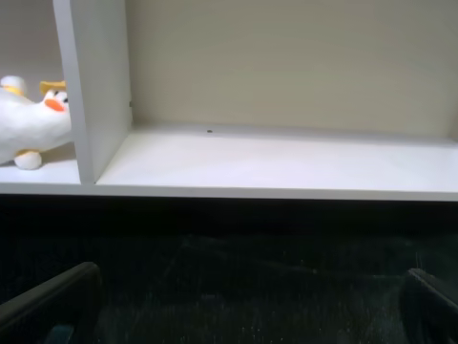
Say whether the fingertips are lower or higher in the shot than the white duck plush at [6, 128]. Lower
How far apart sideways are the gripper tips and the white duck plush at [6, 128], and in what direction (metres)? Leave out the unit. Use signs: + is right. -0.23
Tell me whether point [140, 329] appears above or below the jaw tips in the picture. Below
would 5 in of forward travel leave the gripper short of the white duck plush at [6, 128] Yep
